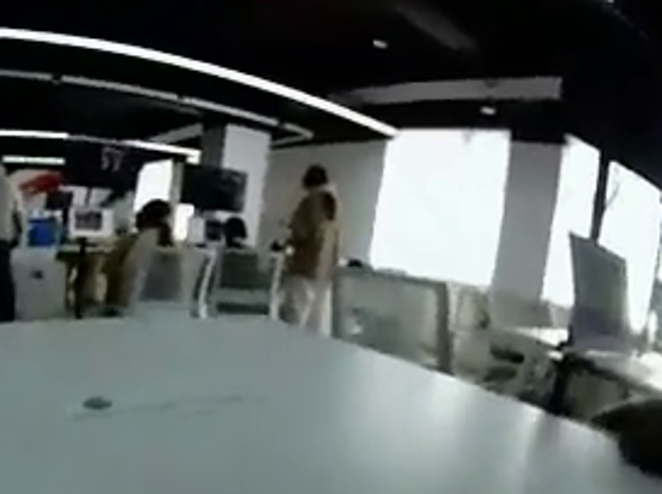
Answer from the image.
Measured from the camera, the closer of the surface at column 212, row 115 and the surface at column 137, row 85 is the surface at column 137, row 85.
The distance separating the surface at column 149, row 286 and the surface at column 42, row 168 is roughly 3.93 m.
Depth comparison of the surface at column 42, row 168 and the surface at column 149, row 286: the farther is the surface at column 42, row 168.
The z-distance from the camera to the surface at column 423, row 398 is 0.78 m.
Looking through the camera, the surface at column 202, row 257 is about 2.51 m away.
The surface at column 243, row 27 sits 3.71 m from the camera.
